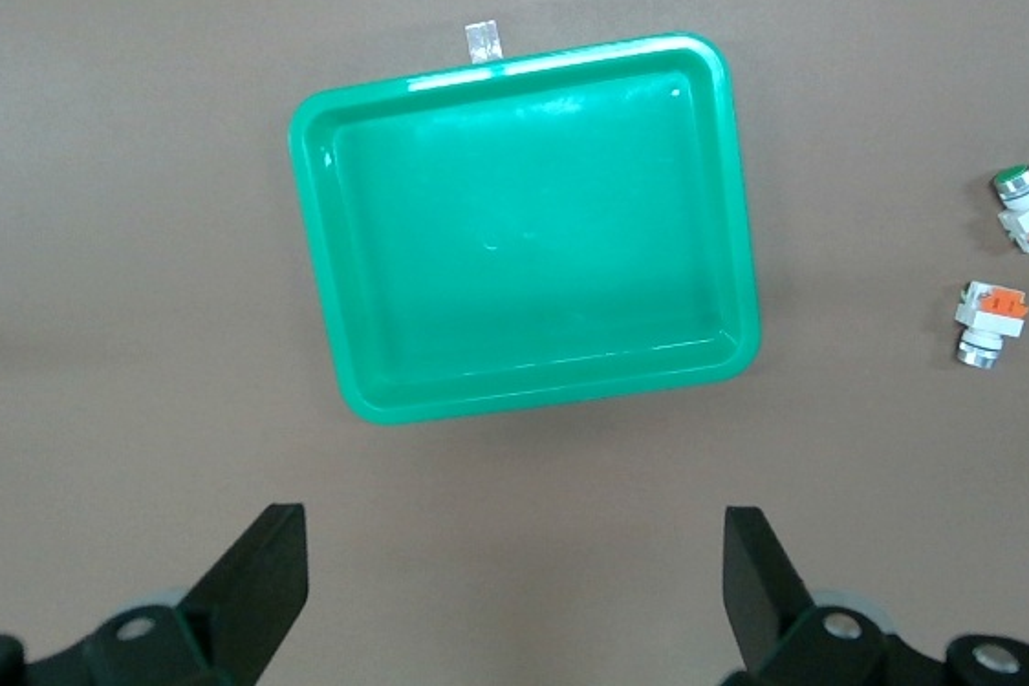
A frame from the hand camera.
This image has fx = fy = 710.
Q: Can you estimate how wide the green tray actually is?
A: 33.4 cm
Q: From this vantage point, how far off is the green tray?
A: 56.5 cm
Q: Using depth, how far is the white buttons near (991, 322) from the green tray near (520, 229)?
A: 37.4 cm
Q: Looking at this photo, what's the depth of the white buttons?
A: 54.8 cm
